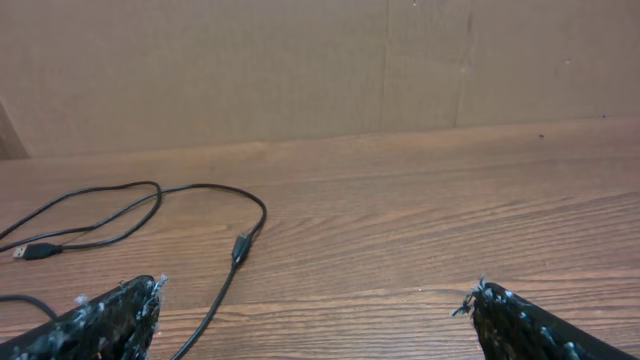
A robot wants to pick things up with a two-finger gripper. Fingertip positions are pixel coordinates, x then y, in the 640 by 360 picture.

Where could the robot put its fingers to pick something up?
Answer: [[228, 246], [259, 247]]

